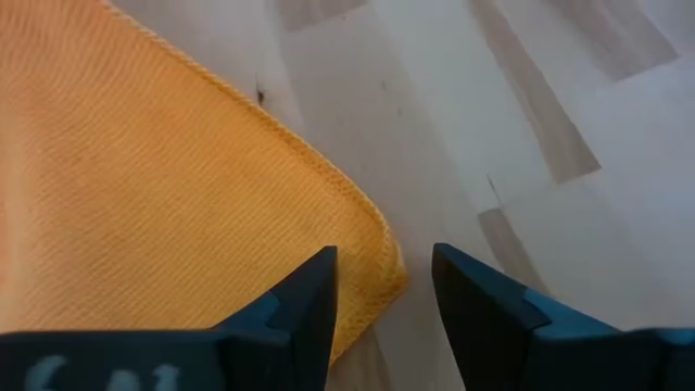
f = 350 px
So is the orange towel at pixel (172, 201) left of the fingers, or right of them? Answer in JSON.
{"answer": "left"}
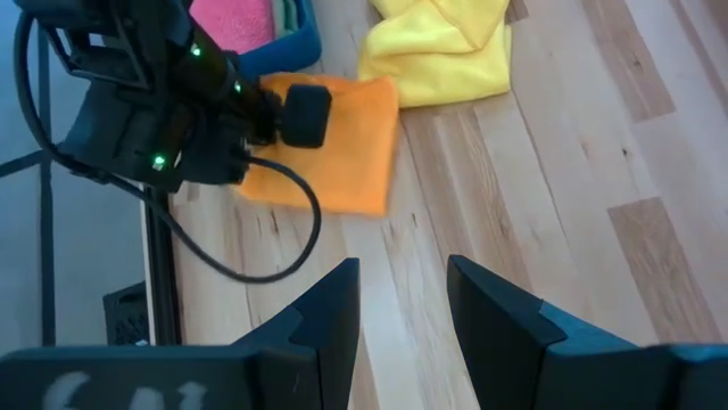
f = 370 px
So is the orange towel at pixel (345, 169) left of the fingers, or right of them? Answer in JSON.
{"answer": "left"}
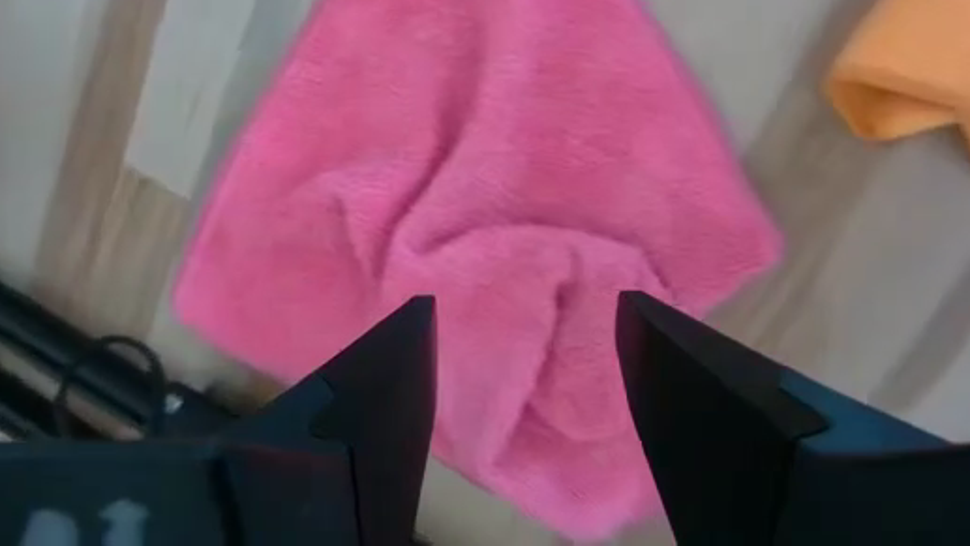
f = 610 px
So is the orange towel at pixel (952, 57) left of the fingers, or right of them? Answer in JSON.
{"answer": "right"}
